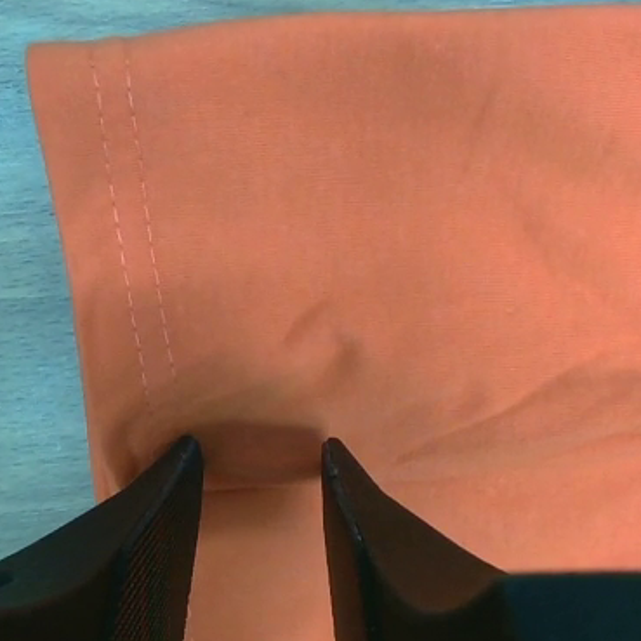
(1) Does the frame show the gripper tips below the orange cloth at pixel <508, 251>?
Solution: yes
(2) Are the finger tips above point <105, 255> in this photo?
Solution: no
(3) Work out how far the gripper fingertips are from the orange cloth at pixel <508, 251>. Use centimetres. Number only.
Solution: 7.1
